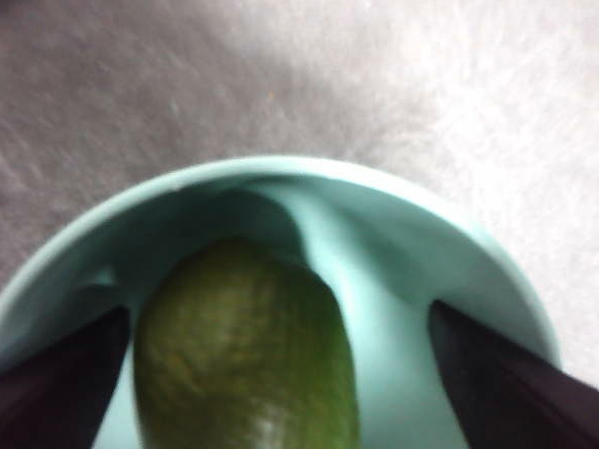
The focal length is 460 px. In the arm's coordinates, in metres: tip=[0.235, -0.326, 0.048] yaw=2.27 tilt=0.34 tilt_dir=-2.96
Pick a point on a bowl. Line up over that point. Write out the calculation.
Bowl: at (397, 225)
Where the gripper would land: (284, 315)
Gap right in the picture ≈ 0.031 m
Gap up in the picture ≈ 0.023 m
Picture right, in the arm's axes = (cos(yaw), sin(yaw)) = (cos(2.27), sin(2.27)) = (-0.644, 0.765)
Picture up, in the arm's axes = (-sin(yaw), cos(yaw)) = (-0.765, -0.644)
Move = gap right * picture right + gap up * picture up = 0.031 * (-0.644, 0.765) + 0.023 * (-0.765, -0.644) = (-0.038, 0.009) m
Goal = tip + move = (0.235, -0.326) + (-0.038, 0.009) = (0.197, -0.317) m
Distance to move = sqrt((-0.038)^2 + 0.009^2) = 0.039 m
Lined up before moving (within 0.02 m)? 0.039 >= 0.02, so no
